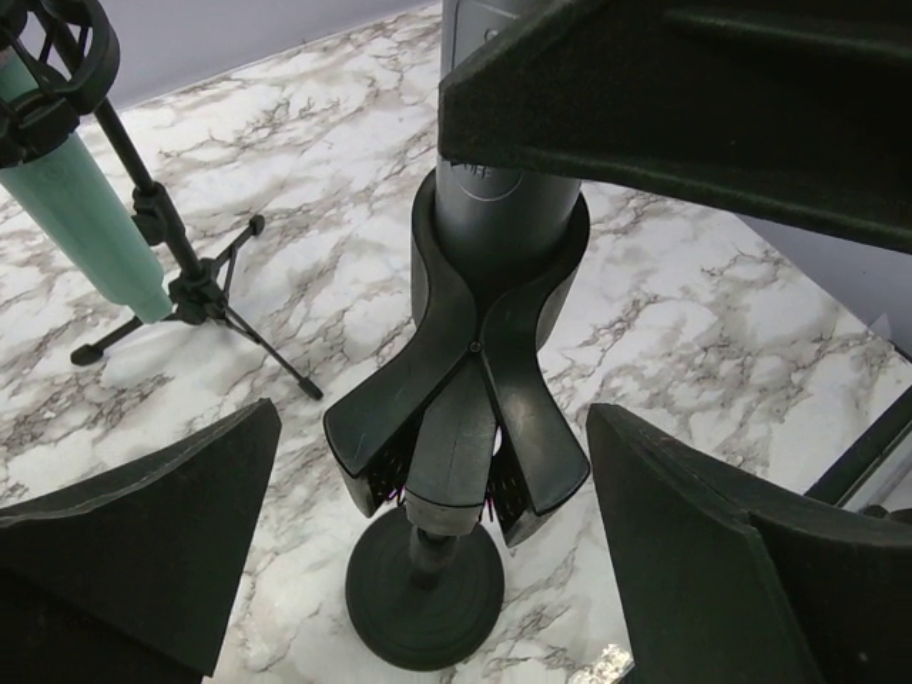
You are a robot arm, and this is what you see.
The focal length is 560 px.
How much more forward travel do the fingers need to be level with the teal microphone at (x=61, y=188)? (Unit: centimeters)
10.5
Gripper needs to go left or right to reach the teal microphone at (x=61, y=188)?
left
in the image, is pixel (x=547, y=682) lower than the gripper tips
yes
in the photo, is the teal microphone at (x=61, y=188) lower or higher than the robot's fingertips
higher
